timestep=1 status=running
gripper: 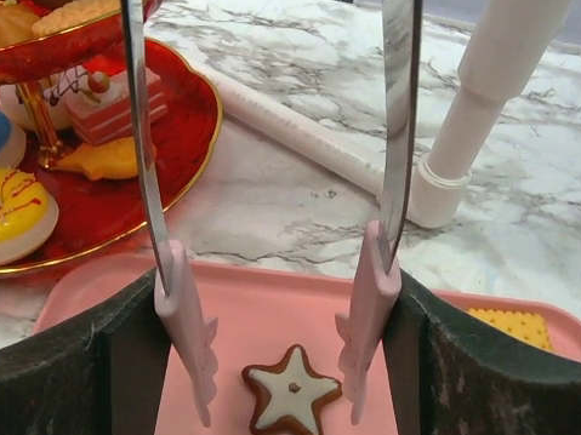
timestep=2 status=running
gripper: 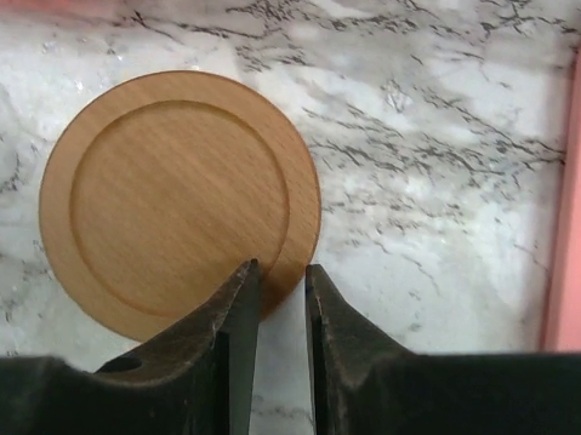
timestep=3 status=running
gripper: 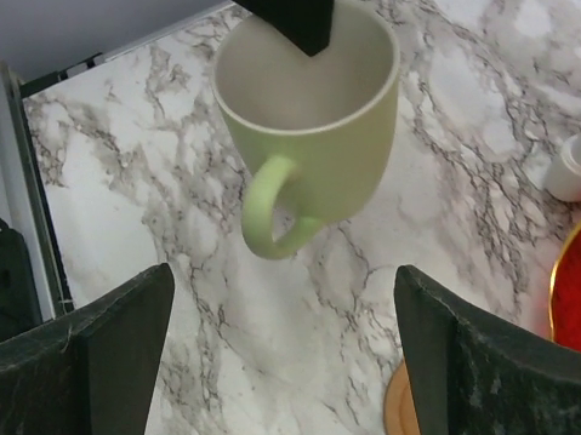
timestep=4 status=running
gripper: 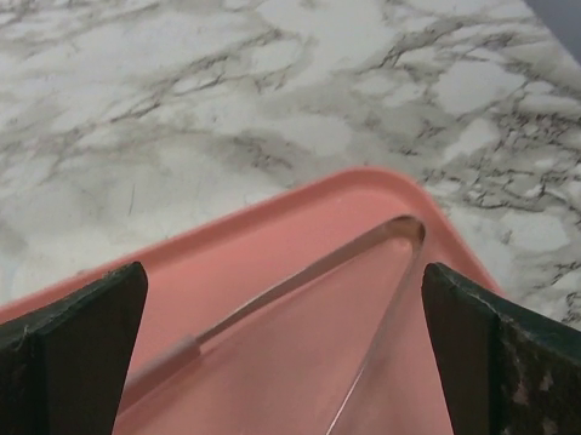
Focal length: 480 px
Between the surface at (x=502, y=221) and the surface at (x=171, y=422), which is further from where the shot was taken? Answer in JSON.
{"value": "surface at (x=502, y=221)"}
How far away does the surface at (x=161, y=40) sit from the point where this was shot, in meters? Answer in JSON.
{"value_m": 0.323}
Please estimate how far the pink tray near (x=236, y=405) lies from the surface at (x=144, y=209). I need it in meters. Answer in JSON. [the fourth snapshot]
{"value_m": 0.112}
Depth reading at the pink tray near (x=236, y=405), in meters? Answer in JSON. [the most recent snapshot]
{"value_m": 0.197}
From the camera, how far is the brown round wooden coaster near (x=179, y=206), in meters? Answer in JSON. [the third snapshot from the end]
{"value_m": 0.158}
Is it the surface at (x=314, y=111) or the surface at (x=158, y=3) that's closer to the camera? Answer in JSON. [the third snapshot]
{"value": "surface at (x=314, y=111)"}
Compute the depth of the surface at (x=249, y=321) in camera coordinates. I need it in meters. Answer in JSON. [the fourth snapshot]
{"value_m": 0.215}
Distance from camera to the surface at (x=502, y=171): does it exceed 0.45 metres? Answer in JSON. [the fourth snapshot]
{"value": false}
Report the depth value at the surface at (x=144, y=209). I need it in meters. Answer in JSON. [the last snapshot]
{"value_m": 0.251}
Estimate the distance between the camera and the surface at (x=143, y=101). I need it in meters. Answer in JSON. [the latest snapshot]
{"value_m": 0.293}
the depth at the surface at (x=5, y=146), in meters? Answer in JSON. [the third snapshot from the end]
{"value_m": 0.157}
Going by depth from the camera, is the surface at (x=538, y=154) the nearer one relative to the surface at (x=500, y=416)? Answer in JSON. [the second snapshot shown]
{"value": false}
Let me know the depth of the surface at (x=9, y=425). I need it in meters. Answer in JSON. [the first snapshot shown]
{"value_m": 0.057}
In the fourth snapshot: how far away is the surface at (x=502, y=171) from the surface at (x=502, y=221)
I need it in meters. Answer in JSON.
{"value_m": 0.032}
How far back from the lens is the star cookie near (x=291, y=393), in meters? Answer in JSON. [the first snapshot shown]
{"value_m": 0.236}
